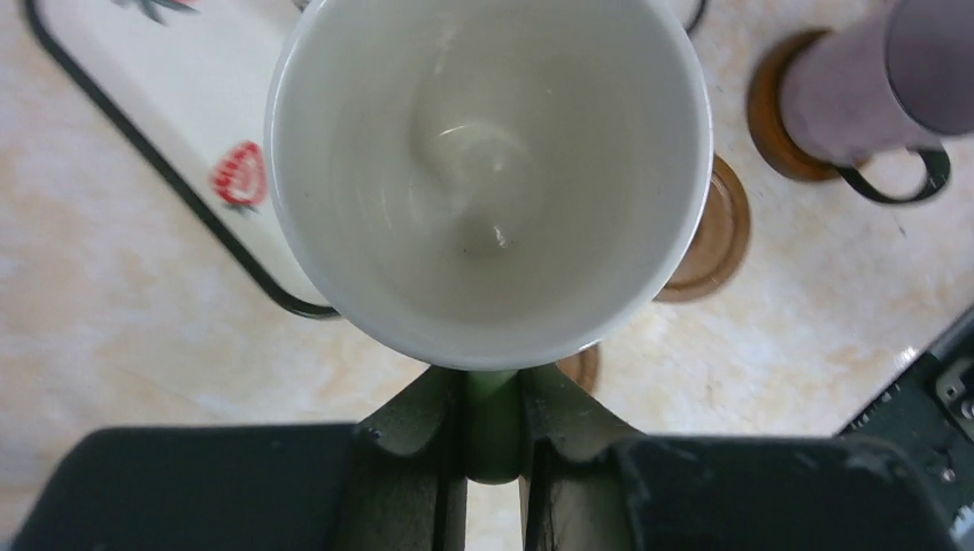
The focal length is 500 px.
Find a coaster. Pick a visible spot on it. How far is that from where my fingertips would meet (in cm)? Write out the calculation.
Where the fingertips would meet: at (495, 340), depth ~ 14.9 cm
Coaster: at (718, 246), depth ~ 34.2 cm
Ahead = object depth - fingertip depth = 34.2 - 14.9 = 19.3 cm
Right of the fingertips ~ 15.4 cm
Down from the fingertips ~ -4.0 cm
Distance = sqrt(ahead**2 + right**2 + down**2) = sqrt(19.3**2 + 15.4**2 + (-4.0)**2) = 25.0 cm
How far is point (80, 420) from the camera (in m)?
0.293
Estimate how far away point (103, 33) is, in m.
0.286
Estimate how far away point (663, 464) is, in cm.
3.3
